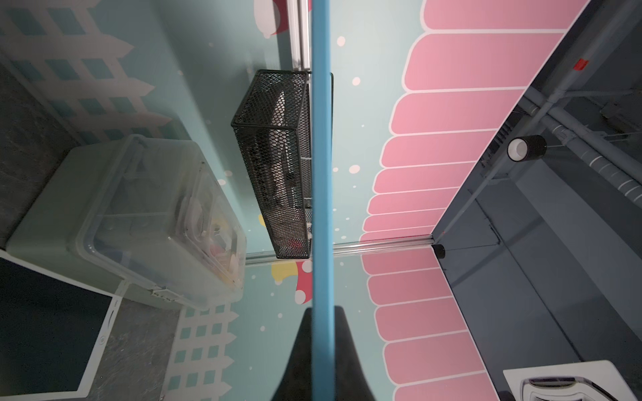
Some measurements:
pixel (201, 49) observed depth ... 372 mm.
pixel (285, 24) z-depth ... 359 mm.
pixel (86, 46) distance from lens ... 345 mm.
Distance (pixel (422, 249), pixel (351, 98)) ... 749 mm.
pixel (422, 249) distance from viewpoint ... 973 mm.
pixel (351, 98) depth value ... 461 mm.
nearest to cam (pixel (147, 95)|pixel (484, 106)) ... Pixel (147, 95).
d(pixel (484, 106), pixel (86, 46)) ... 757 mm.
